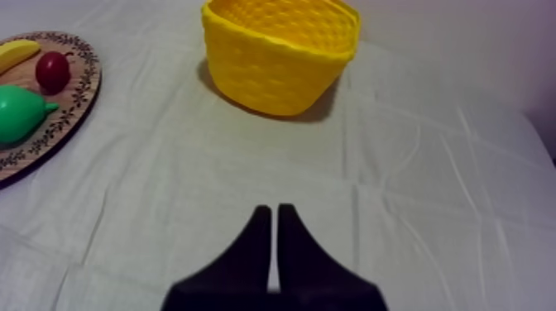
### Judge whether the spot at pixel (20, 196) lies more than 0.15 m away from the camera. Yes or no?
Yes

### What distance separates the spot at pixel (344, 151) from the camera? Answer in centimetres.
About 38.8 cm

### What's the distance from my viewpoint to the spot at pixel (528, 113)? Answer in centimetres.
About 67.9 cm

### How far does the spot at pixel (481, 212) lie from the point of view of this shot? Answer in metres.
About 0.385 m

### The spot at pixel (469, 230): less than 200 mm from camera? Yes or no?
No

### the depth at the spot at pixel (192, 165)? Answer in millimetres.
About 315 mm

